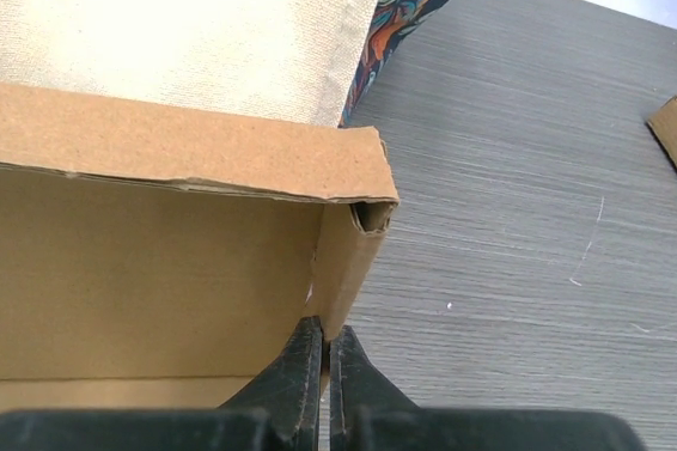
> If someone blew on the box seen at column 145, row 248 from the side facing the middle of the photo, which way would it drift in the image, left or right?
Left.
> Suppose a robot must pull the box seen at column 145, row 248, not push it, so it lines up with the image centre. Which side of the box seen at column 145, row 248 should the gripper hold, right or left?
Right.
